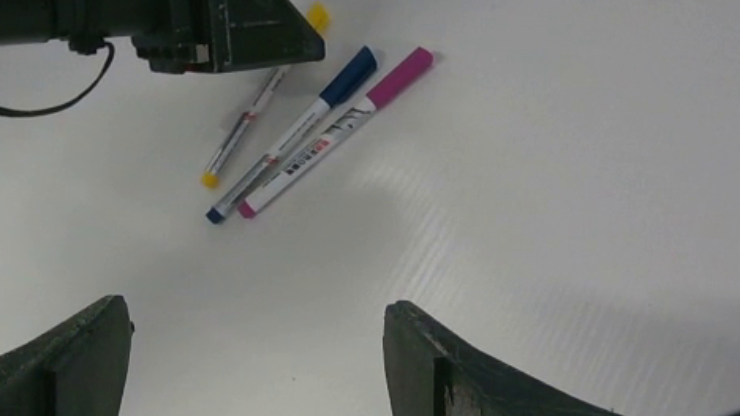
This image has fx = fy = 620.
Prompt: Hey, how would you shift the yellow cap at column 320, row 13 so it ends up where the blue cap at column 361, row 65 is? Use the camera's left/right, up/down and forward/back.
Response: 0.022 meters to the right; 0.045 meters down; 0.040 meters back

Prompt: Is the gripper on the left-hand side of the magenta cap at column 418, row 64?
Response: yes

